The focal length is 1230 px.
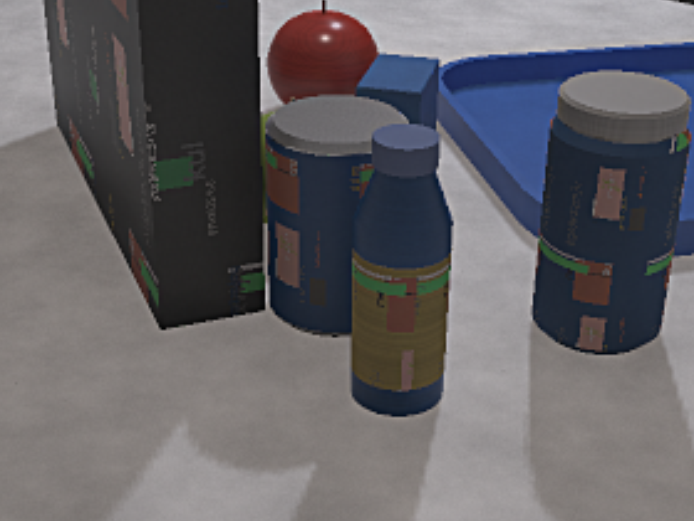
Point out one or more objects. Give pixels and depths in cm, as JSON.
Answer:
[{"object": "can", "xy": [318, 204], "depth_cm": 60.8}, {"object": "jar", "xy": [610, 209], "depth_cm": 59.0}]

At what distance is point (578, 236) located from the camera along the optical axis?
0.603m

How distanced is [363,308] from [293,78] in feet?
1.154

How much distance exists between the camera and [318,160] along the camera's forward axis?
59.7 centimetres

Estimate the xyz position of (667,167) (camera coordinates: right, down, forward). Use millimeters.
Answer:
(153, -44, 584)

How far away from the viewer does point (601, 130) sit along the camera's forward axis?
57.7 centimetres

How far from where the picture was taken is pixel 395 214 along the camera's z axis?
1.769 feet

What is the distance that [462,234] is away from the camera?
0.755 m

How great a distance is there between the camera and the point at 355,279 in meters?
0.566

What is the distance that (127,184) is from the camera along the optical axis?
2.199 ft

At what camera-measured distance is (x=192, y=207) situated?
625 millimetres

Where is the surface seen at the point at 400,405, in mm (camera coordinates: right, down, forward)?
(25, 69, 581)
